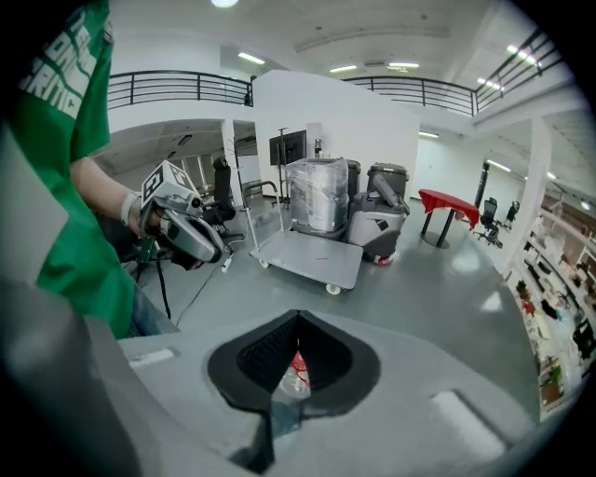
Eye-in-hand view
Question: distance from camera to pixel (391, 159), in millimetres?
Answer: 2061 mm

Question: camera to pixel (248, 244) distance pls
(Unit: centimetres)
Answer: 196.8 cm

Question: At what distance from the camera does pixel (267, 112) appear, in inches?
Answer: 113.8 in

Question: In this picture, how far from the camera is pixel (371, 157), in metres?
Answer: 2.239 m

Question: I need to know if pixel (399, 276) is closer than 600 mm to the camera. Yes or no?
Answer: no

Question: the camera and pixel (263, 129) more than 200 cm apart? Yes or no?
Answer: yes

